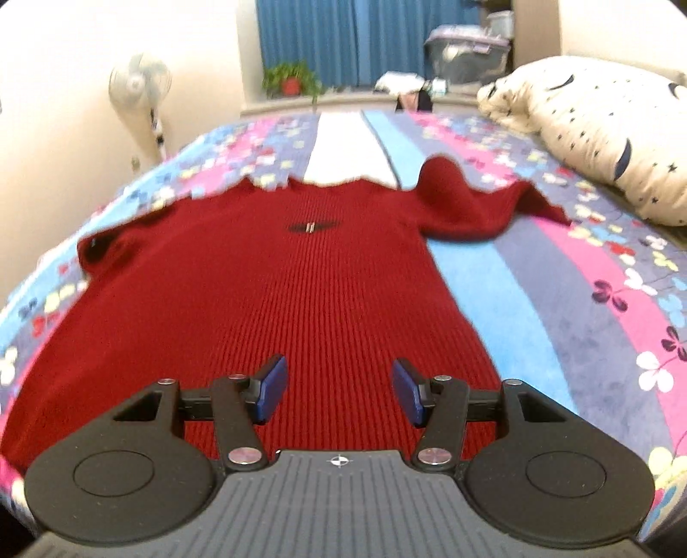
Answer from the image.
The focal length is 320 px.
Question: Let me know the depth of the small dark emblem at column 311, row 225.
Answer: It's roughly 0.469 m from the lens.

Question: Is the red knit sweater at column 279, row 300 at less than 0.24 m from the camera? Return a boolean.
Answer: False

